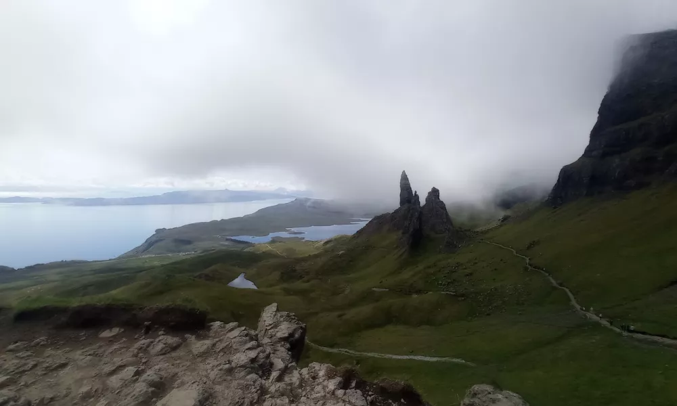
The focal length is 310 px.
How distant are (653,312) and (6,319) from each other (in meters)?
93.3

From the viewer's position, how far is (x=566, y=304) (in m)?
74.8

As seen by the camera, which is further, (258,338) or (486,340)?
(486,340)

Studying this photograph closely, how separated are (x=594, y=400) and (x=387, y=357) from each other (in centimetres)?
3492

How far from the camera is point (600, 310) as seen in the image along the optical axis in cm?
6650

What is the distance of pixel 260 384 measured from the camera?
22.0 metres

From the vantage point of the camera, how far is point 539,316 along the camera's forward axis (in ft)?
235

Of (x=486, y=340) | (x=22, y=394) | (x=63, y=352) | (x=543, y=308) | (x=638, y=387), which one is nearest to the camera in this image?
(x=22, y=394)

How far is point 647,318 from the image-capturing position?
56844mm

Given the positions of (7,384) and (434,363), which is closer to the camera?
(7,384)

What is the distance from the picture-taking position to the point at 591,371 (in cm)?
4478

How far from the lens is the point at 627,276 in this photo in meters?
76.8

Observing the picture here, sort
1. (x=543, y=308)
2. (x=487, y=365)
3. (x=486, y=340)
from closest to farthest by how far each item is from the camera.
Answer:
1. (x=487, y=365)
2. (x=486, y=340)
3. (x=543, y=308)

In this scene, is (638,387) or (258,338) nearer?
(258,338)

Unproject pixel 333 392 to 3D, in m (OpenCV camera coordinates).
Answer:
(-0.35, 13.23, 21.77)

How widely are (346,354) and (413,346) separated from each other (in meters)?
15.2

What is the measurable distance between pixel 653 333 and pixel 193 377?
69942mm

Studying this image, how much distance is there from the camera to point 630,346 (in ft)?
162

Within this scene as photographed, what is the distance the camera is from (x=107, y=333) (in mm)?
26906

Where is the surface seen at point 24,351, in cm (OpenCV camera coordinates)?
(-2361, 1118, 2352)

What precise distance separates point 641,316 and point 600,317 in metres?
6.39

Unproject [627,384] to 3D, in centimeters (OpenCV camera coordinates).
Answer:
(3719, 2332, 4025)

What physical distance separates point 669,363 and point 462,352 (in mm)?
28765
